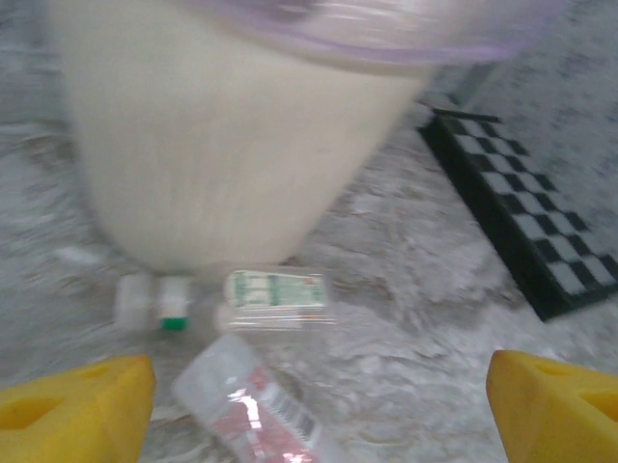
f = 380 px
Left/right offset of the bin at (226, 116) with respect to the end effector? A rough figure will do.
Answer: Left: 2 inches
Is the bin still farther away than 3 inches along the line the tool tip is pointing? Return a boolean.
Answer: True
